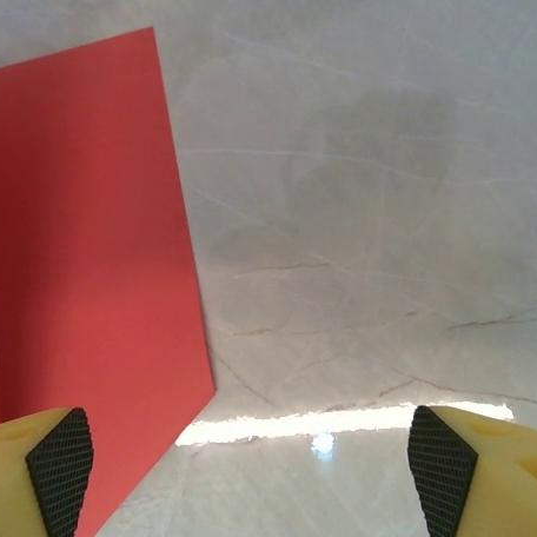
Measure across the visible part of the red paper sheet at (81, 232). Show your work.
Real span: about 13.7 cm
Edge pixels: (55, 55), (122, 498)
Span in the image = sqrt((122 - 55)^2 + (498 - 55)^2) = 448 px
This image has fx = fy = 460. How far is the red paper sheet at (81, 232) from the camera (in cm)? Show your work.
Distance = focal length * real span / span in the image = 460 * 13.7 / 448 = 14.1 cm
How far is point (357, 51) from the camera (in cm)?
10.2
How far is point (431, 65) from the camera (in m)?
0.099
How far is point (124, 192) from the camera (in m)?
0.126
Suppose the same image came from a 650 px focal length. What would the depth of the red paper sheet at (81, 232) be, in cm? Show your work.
Distance = focal length * real span / span in the image = 650 * 13.7 / 448 = 19.9 cm
